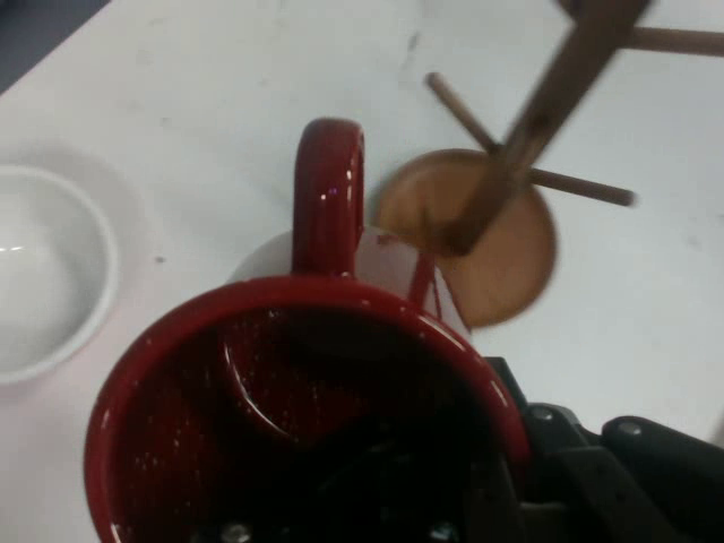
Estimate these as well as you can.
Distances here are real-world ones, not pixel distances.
Now find how far point 307,17 is from point 50,491. Use a full sentence.
As the crow flies, point 50,491 to point 307,17 is 0.411 meters.

What's the spatial distance between point 513,284 and point 472,61? Use a full sentence.
Point 513,284 and point 472,61 are 0.205 meters apart.

Q: distance between point 10,471 and point 511,255? Use a full sentence.
In the real scene, point 10,471 and point 511,255 are separated by 0.380 meters, point to point.

Need the closer of point 10,471 and point 472,61 to the camera. Use a full sentence.
For point 10,471 versus point 472,61, closer to the camera is point 10,471.

